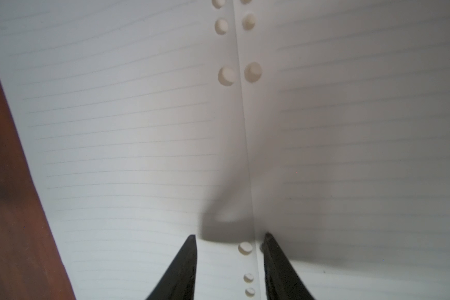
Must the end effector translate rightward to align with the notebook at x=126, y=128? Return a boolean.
false

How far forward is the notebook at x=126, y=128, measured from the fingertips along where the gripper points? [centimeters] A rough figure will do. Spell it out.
three centimetres

